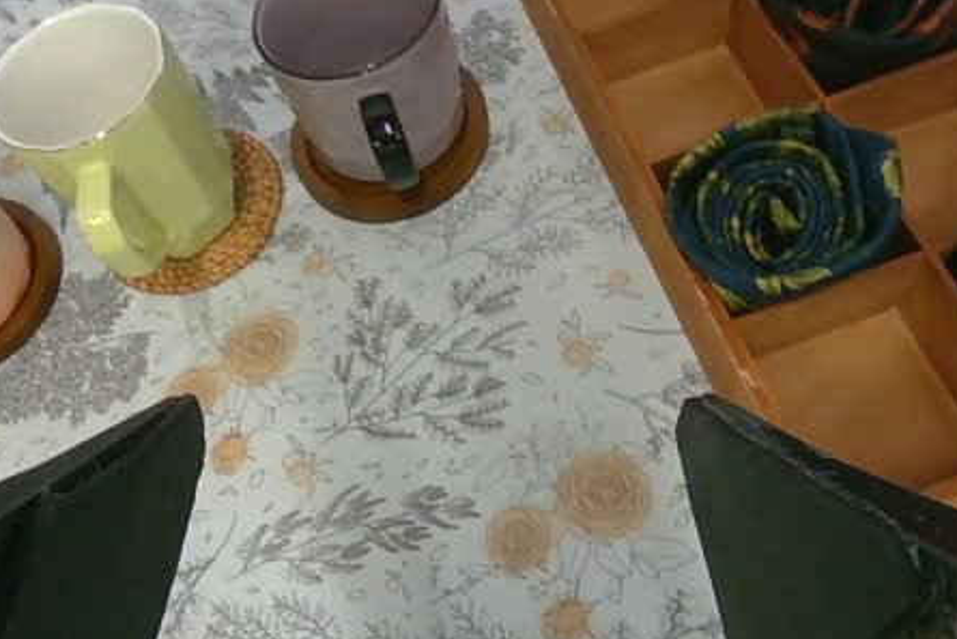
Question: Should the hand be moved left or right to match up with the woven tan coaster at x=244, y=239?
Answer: left

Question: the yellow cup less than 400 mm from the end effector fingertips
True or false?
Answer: true

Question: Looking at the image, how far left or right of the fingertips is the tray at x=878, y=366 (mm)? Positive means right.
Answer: 186

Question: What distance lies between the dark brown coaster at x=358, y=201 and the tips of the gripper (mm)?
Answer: 299

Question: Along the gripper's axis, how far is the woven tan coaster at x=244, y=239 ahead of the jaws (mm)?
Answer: 233

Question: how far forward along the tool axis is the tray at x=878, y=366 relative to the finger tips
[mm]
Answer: 131

